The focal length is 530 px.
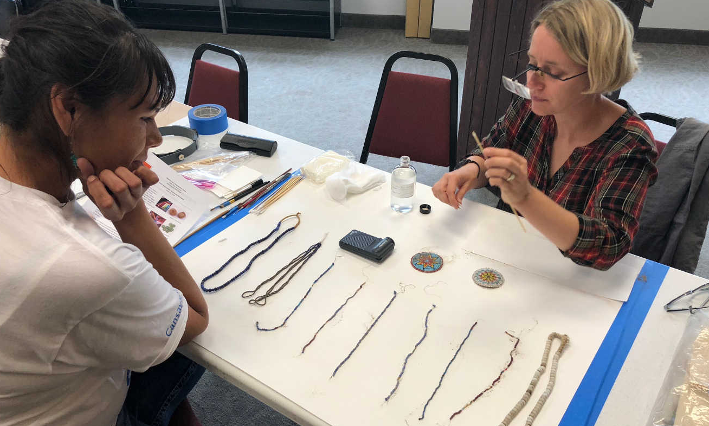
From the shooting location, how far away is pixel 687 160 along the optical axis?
1596 millimetres

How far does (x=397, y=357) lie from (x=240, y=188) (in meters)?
0.77

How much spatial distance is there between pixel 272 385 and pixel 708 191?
1.41 metres

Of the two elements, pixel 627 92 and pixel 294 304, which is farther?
pixel 627 92

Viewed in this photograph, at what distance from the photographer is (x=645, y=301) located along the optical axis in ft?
3.96

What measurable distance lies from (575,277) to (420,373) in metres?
0.50

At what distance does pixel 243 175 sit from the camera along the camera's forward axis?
1.67 m

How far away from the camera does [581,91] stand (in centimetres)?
133

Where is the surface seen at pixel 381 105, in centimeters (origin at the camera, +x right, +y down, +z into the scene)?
(11, -45, 218)

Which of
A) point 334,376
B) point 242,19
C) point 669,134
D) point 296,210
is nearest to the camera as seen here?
point 334,376

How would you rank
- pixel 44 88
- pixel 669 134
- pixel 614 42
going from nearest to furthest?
1. pixel 44 88
2. pixel 614 42
3. pixel 669 134

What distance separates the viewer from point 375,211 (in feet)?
5.05

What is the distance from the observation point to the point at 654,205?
1682 mm

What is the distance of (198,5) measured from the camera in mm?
5422

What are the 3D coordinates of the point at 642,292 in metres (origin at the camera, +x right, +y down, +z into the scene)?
(0.68, 0.19, 1.23)

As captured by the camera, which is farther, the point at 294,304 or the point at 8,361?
the point at 294,304

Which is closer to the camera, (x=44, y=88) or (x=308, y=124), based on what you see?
(x=44, y=88)

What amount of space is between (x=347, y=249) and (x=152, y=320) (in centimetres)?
55

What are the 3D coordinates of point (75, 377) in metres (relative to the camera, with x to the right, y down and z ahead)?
(-0.50, 0.30, 0.96)

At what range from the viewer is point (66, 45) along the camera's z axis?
2.73ft

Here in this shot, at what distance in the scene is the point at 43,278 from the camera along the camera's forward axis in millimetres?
819

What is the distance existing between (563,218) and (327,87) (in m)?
3.29

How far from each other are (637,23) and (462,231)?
2192mm
